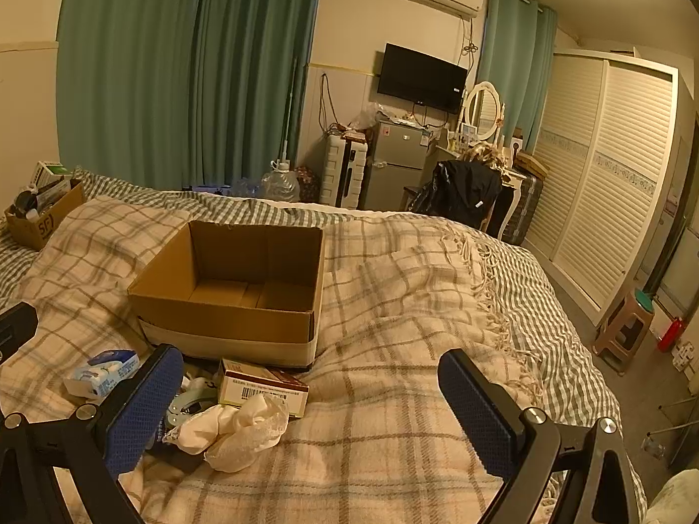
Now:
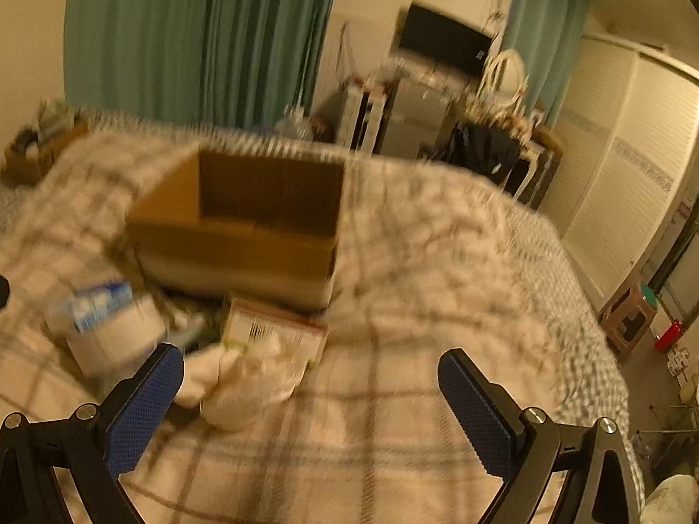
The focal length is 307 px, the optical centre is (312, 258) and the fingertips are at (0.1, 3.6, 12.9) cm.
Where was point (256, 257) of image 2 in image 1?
[245, 324]
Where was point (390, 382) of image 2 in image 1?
[363, 428]
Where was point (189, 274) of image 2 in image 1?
[187, 342]
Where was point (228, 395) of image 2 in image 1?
[227, 445]
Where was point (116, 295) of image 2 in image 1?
[126, 362]
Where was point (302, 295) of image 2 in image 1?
[288, 355]
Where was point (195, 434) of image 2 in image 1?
[201, 478]
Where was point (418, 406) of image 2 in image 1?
[387, 447]
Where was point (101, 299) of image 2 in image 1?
[113, 366]
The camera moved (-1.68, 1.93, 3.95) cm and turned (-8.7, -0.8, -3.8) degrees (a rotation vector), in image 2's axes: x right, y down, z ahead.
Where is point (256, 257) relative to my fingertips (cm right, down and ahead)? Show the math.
Match in image 1: (245, 324)
Lens distortion: too large to triangulate
Estimated depth ~ 27.5 cm
Right of the camera = (x - centre x) * depth / focal length = (256 - 312) * 27.5 / 307 = -5.0 cm
Down from the camera = (y - centre y) * depth / focal length = (257 - 258) * 27.5 / 307 = -0.1 cm
From the fingertips = (right, down, depth) - fingertips = (-5.0, -0.1, 27.5) - (0.1, 3.6, 12.9) = (-5.1, -3.7, 14.6) cm
Would the fingertips close on that exact spot? no
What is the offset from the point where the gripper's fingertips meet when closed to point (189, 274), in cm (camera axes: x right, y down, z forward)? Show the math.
Match in image 1: (187, 342)
Lens distortion: too large to triangulate
Estimated depth ~ 29.7 cm
Right of the camera ~ -12.6 cm
Down from the camera ~ 1.6 cm
From the fingertips = (right, down, depth) - fingertips = (-12.6, 1.6, 29.7) - (0.1, 3.6, 12.9) = (-12.7, -2.0, 16.8) cm
Would the fingertips close on that exact spot? no
